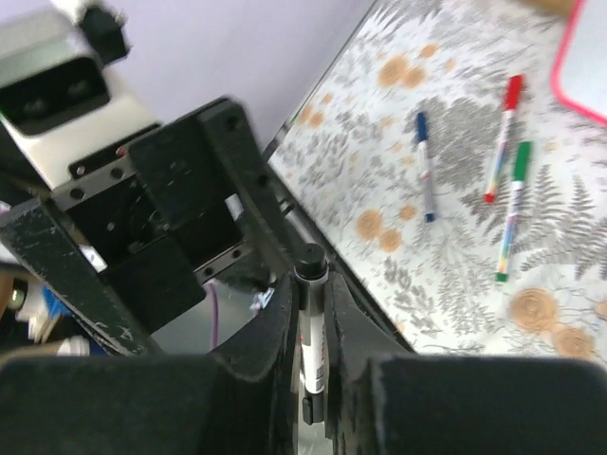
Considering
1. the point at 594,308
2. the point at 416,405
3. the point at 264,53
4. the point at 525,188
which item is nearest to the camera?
the point at 416,405

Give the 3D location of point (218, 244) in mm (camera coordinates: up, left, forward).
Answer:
(-10, 50, 243)

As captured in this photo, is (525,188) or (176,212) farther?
(525,188)

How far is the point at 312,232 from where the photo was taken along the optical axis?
58.6 cm

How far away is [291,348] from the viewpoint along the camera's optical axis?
0.342 feet

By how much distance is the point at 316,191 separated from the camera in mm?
606

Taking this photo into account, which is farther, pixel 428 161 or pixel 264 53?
pixel 264 53

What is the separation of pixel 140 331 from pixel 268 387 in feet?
0.455

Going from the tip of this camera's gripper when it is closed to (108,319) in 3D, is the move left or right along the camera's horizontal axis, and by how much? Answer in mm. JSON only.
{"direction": "left", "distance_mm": 88}

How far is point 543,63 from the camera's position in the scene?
0.418 meters

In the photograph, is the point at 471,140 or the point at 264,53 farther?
the point at 264,53

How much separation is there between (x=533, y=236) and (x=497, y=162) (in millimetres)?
86

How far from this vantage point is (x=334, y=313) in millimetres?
104

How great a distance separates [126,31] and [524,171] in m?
0.549

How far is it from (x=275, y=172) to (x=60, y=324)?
0.992 meters

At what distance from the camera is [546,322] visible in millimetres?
350

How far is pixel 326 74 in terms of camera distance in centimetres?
66.9

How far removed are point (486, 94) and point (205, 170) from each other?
0.371 metres

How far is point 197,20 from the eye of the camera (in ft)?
2.018

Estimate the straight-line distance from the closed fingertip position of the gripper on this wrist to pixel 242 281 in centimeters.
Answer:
32.4

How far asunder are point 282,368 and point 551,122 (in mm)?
421

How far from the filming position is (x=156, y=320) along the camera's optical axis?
223 mm

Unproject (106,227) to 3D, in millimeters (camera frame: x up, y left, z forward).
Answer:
(0, 97, 204)

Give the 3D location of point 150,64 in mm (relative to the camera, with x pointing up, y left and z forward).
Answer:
(244, 230, 622)

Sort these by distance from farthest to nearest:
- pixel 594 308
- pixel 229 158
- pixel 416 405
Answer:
pixel 594 308 → pixel 229 158 → pixel 416 405

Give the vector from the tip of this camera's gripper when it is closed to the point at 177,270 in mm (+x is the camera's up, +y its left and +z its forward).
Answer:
(-3, 71, 74)

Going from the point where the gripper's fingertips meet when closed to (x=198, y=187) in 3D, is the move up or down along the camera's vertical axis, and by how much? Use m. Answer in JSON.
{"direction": "up", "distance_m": 0.041}
